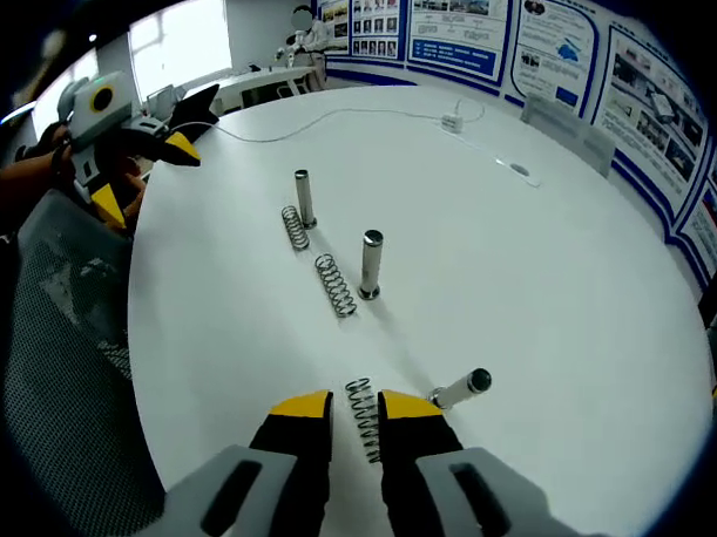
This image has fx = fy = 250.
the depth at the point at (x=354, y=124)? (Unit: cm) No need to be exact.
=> It's 42 cm away.
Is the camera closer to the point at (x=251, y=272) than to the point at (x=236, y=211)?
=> yes
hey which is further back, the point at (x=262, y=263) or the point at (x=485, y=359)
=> Probably the point at (x=262, y=263).
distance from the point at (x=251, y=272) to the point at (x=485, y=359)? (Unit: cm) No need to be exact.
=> Around 20 cm, point to point.
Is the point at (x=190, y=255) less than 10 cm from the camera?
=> no
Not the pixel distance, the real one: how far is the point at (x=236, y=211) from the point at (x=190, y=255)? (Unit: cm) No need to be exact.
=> It comes to 7 cm.
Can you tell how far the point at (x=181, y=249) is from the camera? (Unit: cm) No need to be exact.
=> The point at (x=181, y=249) sits about 21 cm away.
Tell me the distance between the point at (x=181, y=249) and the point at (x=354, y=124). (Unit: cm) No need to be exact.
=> Straight line: 38 cm.
